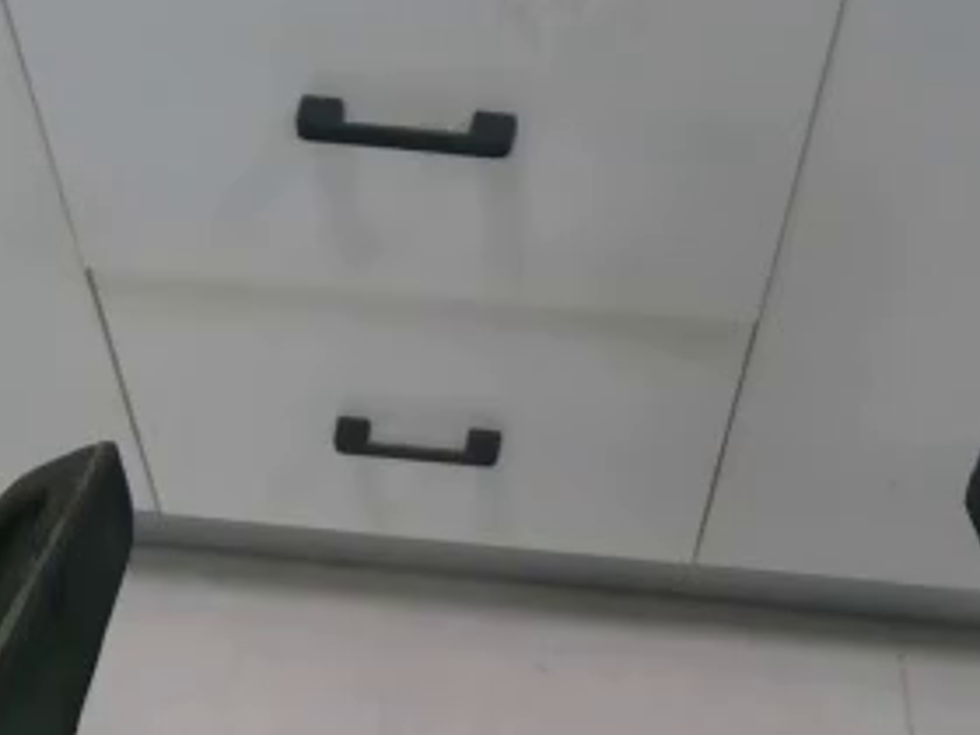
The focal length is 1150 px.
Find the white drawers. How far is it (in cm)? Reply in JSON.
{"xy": [586, 204], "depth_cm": 56.9}
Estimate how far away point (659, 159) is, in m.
0.545
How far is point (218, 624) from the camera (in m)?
0.838
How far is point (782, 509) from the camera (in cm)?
72.7
